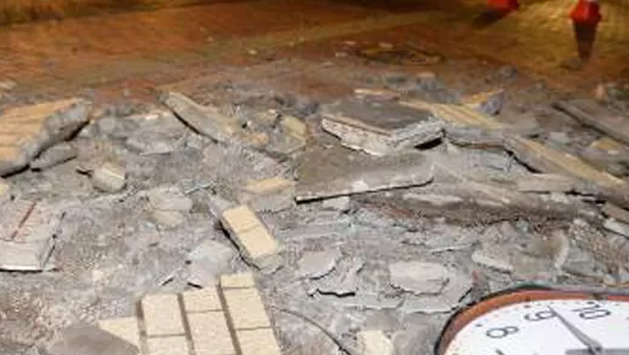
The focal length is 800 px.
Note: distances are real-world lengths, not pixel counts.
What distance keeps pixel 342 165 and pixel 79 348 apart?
5.66ft

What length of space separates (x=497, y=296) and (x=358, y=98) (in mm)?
2395

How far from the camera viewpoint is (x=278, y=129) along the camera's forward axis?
196 inches

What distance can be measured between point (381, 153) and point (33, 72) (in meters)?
3.70

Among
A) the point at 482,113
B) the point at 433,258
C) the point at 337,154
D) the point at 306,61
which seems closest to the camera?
the point at 433,258

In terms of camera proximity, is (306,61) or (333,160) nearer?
(333,160)

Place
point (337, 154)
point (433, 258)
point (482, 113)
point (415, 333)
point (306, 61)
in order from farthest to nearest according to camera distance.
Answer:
point (306, 61), point (482, 113), point (337, 154), point (433, 258), point (415, 333)

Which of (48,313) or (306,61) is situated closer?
(48,313)

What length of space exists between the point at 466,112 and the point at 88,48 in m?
4.13

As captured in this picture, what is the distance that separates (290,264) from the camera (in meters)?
3.55

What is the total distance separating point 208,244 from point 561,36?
688 centimetres

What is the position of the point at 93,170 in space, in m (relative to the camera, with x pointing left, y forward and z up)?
(1.18, 4.27, 0.04)

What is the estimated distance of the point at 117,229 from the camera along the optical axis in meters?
3.82

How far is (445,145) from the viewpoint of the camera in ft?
14.7

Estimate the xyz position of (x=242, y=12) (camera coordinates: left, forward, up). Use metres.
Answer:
(0.91, 10.20, 2.08)

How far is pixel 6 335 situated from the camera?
3.01 m

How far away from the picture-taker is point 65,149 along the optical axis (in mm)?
4529

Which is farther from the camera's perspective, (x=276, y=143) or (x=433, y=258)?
(x=276, y=143)

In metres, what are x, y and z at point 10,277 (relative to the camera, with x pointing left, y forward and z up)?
(1.30, 3.41, -0.43)

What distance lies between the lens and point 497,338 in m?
2.67

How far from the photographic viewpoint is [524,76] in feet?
23.7

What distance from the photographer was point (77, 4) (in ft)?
34.1

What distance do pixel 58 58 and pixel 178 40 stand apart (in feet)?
4.60
